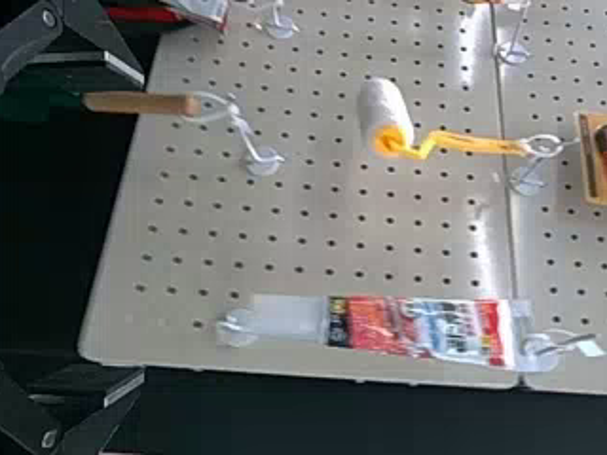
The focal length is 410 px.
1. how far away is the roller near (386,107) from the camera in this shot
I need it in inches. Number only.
13.1
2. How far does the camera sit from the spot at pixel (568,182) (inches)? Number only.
16.9
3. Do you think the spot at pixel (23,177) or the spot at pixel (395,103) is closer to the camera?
spot at pixel (395,103)
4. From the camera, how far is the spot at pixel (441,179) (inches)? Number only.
17.0
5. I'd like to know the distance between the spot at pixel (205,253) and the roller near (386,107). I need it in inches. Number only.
8.5
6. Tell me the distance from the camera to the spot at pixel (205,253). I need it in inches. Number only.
15.9
